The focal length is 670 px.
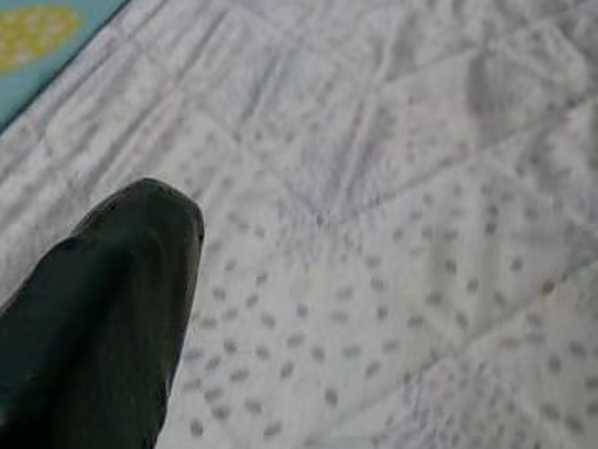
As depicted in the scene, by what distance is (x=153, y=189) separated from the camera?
97 millimetres

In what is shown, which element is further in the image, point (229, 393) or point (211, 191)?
point (211, 191)

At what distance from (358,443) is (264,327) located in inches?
2.90

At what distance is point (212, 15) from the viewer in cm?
56.6

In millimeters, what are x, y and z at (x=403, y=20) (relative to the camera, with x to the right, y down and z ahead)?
(82, -160, 515)

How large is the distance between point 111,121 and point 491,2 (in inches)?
11.92

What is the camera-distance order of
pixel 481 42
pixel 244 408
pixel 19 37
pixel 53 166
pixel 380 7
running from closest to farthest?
pixel 244 408
pixel 53 166
pixel 481 42
pixel 380 7
pixel 19 37

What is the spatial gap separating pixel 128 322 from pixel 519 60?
433 mm

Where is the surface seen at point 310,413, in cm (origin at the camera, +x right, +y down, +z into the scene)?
(0.6, 7.7, 28.1)

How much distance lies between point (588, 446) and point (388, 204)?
160mm

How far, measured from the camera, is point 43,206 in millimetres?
411

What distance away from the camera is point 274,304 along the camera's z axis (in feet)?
1.07

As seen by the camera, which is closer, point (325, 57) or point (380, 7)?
point (325, 57)

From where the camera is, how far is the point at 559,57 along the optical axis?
1.472 feet

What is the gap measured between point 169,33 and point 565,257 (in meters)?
0.37

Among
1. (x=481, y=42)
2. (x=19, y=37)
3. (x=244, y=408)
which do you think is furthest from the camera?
(x=19, y=37)

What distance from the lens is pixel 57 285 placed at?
2.79 inches

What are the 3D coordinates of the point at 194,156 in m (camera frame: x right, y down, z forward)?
(-0.063, -0.042, 0.423)

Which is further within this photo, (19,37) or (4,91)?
(19,37)

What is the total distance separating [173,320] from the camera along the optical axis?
0.301 ft

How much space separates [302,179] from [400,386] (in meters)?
0.15

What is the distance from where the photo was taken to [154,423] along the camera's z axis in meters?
0.09

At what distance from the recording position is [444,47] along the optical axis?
47.7cm
